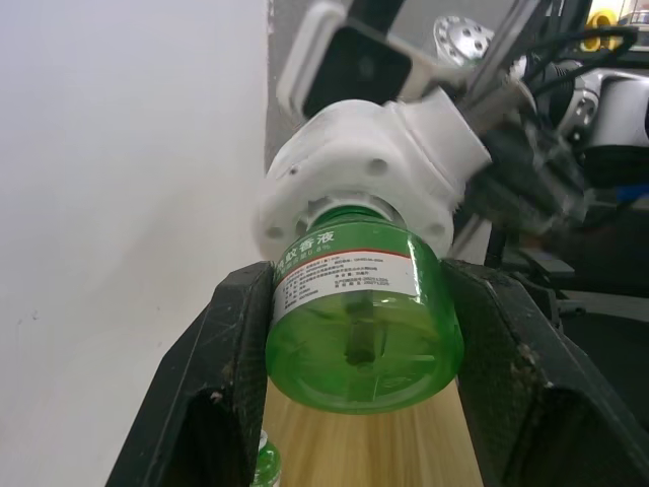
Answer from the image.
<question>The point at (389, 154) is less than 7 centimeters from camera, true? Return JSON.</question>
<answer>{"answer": false}</answer>
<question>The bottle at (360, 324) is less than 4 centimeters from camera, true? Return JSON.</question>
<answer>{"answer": false}</answer>
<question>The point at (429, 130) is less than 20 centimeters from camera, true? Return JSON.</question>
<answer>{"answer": true}</answer>
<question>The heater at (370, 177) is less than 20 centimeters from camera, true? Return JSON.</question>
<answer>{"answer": true}</answer>
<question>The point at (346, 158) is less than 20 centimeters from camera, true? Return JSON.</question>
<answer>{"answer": true}</answer>
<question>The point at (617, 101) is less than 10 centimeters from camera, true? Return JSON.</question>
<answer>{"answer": false}</answer>
